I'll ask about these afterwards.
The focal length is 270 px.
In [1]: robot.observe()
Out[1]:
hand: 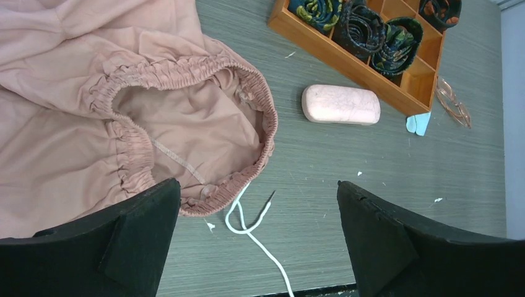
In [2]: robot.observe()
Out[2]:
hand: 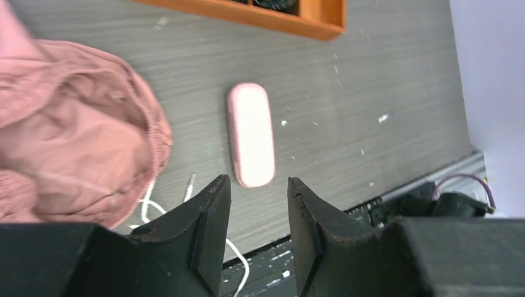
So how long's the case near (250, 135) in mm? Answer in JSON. {"result_mm": 159}
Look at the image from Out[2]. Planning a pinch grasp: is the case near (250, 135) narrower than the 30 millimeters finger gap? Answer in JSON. {"result": false}
